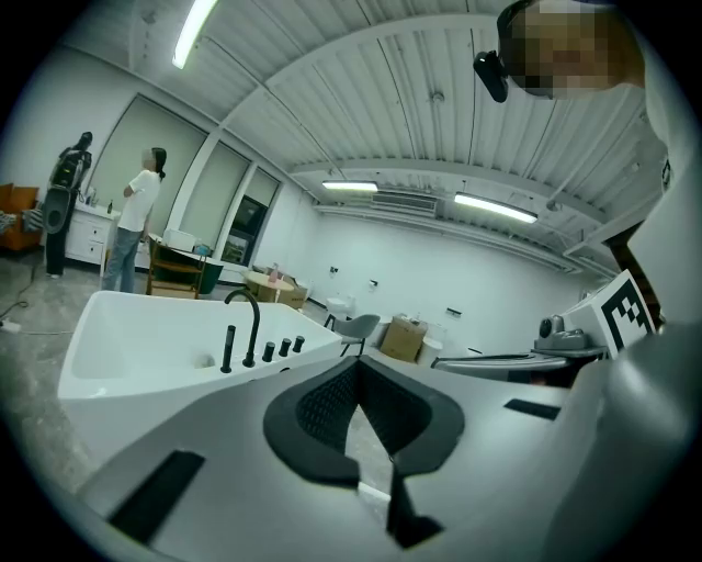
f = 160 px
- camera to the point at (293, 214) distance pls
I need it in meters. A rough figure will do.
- 3.81 meters
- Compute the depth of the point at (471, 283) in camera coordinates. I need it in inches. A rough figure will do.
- 111 inches
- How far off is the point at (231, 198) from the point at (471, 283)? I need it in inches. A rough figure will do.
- 193 inches
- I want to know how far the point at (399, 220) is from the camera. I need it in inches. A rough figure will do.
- 125 inches
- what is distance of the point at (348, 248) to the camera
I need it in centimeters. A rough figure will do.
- 402 centimeters
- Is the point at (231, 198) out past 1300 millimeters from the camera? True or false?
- true
